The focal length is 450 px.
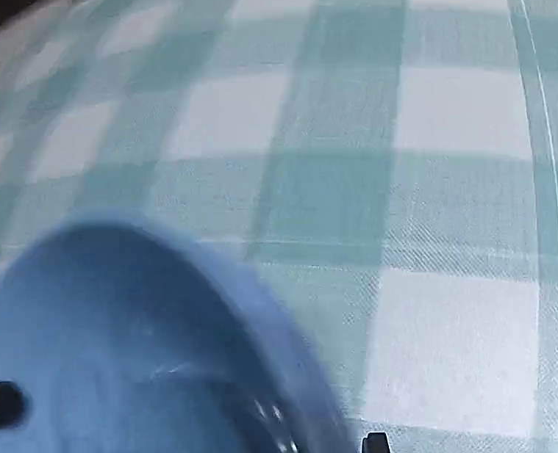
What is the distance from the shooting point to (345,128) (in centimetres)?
27.2

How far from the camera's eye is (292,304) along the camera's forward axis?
0.225 meters

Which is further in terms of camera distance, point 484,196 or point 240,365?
point 484,196

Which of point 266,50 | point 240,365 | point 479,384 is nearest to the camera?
point 240,365

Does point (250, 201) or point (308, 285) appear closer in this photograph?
point (308, 285)

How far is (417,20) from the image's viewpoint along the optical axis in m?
0.310

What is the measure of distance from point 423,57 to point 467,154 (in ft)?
0.300

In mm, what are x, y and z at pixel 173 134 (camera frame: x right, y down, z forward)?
(-76, -69, 319)

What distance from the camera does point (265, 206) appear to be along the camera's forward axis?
0.854 feet

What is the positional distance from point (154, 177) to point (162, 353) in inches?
6.37

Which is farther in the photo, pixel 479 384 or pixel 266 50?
pixel 266 50

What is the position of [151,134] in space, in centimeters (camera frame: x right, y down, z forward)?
(-9.6, -7.2, 32.8)

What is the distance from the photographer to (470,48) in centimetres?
28.2

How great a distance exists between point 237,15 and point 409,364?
334mm

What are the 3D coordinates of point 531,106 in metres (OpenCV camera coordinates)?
(0.151, -0.084, 0.244)

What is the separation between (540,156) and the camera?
22.5cm

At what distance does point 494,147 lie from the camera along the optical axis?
0.236 meters

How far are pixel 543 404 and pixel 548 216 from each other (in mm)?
98

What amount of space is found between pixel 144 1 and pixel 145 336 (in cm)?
43.9

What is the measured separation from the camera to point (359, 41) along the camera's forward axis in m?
0.313

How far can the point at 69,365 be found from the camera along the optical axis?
0.170 m

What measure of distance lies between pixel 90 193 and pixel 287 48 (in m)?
0.180

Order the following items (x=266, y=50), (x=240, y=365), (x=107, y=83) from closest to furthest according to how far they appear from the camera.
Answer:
(x=240, y=365), (x=266, y=50), (x=107, y=83)
